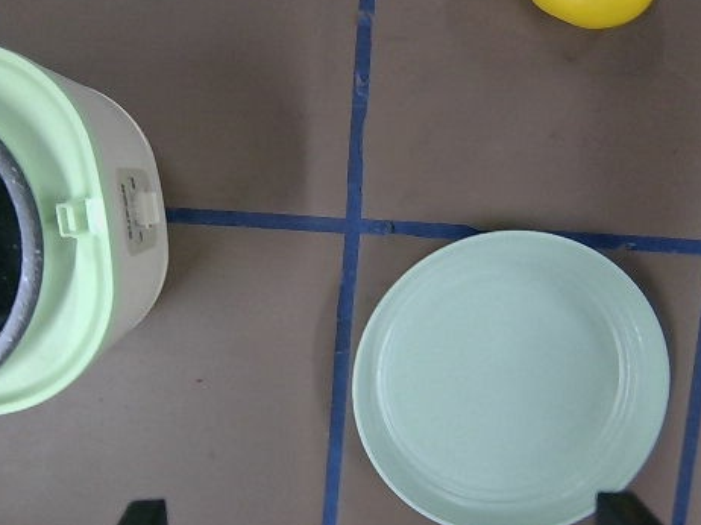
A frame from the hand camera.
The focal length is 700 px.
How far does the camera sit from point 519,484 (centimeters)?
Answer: 47.4
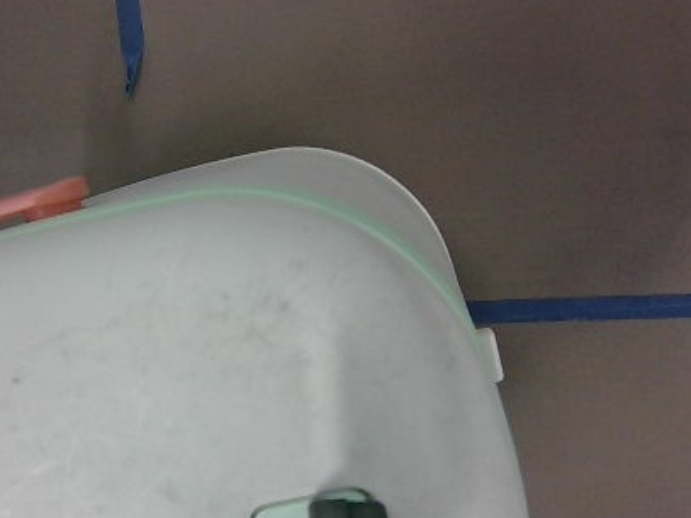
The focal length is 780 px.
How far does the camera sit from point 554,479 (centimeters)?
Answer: 34.5
